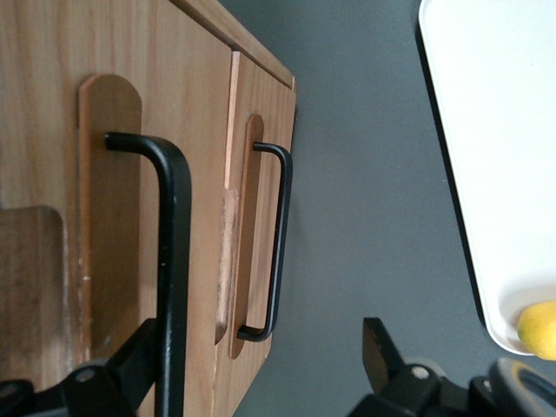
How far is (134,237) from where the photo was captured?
0.147m

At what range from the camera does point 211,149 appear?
21.3 cm

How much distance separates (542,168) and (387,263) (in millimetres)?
176

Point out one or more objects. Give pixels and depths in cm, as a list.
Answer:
- long black bar handle [174, 261]: 12.6 cm

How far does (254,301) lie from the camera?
12.51 inches

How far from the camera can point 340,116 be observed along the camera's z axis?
14.59 inches

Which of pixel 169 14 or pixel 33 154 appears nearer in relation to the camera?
pixel 33 154

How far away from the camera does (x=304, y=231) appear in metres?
0.404

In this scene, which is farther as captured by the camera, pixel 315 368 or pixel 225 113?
pixel 315 368

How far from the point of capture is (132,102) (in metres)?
0.137

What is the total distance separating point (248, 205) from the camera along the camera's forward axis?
27.6 centimetres

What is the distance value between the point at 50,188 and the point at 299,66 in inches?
12.71

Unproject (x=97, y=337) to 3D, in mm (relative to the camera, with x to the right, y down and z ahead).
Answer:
(-74, 52, 133)

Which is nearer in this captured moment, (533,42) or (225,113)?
(225,113)

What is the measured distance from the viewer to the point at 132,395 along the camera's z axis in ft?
0.364

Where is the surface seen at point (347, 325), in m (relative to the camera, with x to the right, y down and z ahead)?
(0.079, 0.141, 0.405)

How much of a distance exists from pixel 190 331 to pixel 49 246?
123mm

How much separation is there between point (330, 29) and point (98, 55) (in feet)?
0.984
